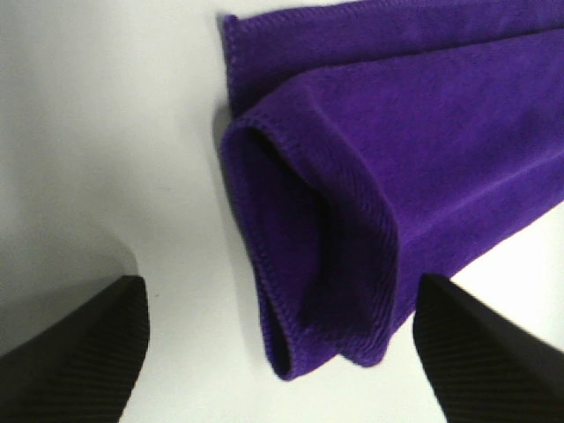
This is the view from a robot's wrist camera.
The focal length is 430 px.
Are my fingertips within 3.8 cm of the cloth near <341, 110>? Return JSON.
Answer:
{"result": false}
